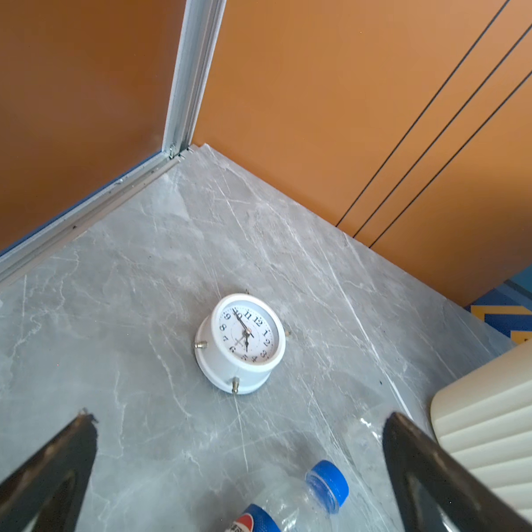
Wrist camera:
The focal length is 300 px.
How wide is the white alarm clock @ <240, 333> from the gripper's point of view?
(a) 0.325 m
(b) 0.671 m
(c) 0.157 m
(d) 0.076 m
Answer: d
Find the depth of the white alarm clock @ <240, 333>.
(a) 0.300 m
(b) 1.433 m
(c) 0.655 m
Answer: a
